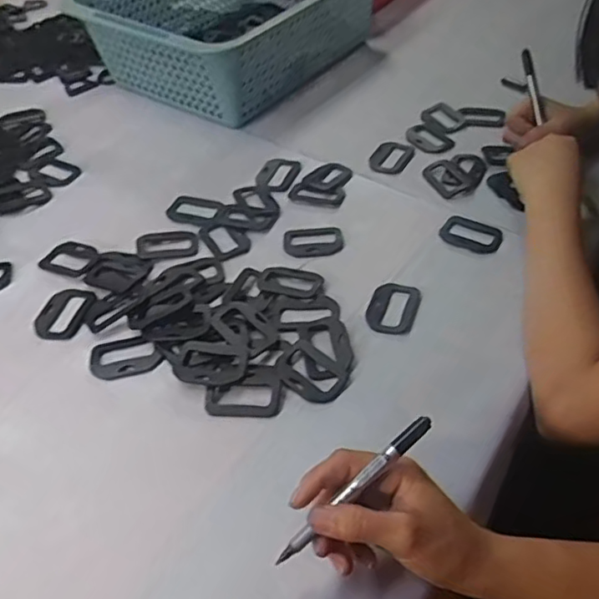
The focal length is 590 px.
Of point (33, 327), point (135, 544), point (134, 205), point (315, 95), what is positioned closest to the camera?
point (135, 544)

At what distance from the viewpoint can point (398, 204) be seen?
662 mm

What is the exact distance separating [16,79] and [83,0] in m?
0.184

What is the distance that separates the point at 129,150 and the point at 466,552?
646 mm

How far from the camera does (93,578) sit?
0.402m

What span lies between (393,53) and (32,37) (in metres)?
0.566

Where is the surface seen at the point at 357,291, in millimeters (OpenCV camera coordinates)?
(57, -7, 564)

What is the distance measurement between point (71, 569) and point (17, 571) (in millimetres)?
37

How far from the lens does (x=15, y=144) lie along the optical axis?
783mm

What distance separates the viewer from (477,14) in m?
0.951

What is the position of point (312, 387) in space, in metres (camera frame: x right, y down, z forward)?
(0.012, 0.073, 0.487)

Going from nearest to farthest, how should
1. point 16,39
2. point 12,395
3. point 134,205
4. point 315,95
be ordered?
point 12,395
point 134,205
point 315,95
point 16,39

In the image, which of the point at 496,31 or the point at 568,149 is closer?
the point at 568,149

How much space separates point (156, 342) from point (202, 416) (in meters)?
0.090

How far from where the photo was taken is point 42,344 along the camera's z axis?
0.553 m

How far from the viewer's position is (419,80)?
2.969ft

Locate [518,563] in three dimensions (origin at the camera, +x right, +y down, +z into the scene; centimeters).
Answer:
(13.1, 15.8, 33.5)

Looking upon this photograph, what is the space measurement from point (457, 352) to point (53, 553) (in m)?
0.346

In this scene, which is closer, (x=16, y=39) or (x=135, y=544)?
(x=135, y=544)

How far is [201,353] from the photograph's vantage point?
1.685ft

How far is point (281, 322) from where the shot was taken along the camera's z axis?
54.0 cm

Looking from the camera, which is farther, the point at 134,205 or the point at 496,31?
the point at 496,31

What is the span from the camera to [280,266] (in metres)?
0.596
